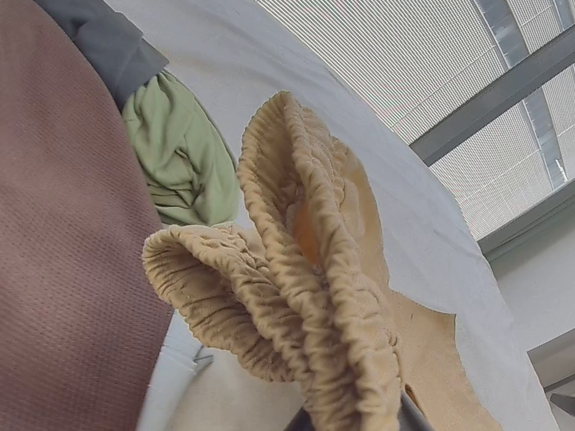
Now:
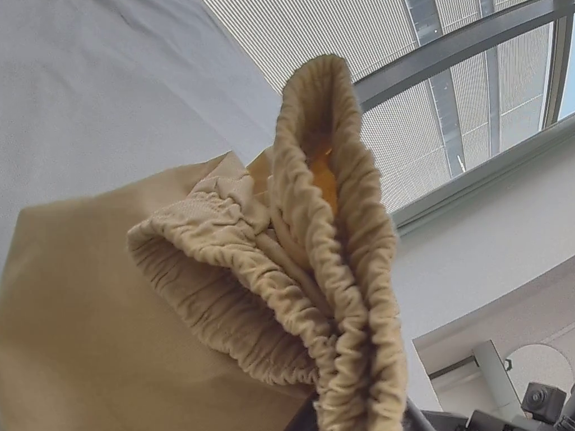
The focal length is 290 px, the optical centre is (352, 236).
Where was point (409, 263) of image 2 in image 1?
[519, 277]
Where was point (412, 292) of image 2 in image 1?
[522, 306]
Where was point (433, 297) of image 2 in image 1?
[543, 311]
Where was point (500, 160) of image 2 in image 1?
out of view
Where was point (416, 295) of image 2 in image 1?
[526, 308]
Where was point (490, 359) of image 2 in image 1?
out of view
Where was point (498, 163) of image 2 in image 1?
out of view
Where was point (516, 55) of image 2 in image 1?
out of view
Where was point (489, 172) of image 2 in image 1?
out of view
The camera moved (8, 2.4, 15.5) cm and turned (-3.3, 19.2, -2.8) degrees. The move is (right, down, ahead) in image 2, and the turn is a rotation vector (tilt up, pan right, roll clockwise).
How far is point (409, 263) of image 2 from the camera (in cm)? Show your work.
In image 1: (519, 277)
Lens distortion: too large to triangulate
Estimated depth ≈ 211.4 cm
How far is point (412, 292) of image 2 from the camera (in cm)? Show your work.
In image 1: (522, 306)
Lens distortion: too large to triangulate
Estimated depth ≈ 204.3 cm
